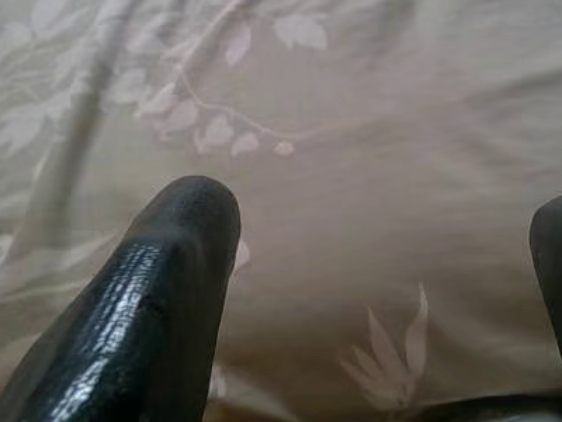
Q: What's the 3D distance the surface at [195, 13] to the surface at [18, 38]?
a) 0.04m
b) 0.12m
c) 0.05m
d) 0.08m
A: b
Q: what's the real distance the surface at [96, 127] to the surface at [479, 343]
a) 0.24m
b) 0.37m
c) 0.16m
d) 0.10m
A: a
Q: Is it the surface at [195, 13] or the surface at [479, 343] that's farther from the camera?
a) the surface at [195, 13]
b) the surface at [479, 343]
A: a
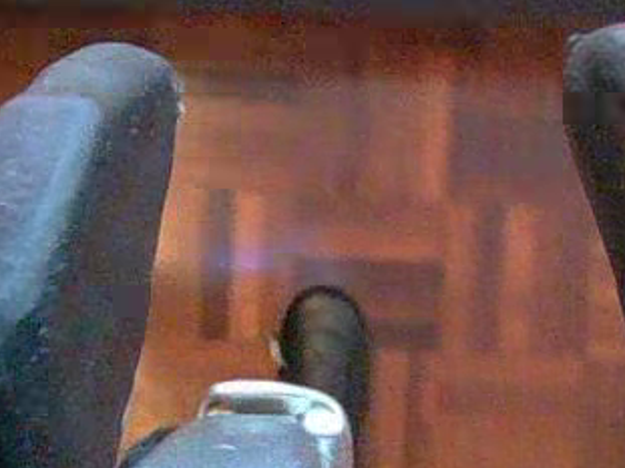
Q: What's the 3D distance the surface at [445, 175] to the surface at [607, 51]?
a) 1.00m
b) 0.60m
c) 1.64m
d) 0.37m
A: b
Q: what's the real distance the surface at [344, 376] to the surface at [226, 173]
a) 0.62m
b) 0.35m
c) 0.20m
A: c
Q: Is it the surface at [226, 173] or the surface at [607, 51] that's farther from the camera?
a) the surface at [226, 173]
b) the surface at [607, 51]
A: a
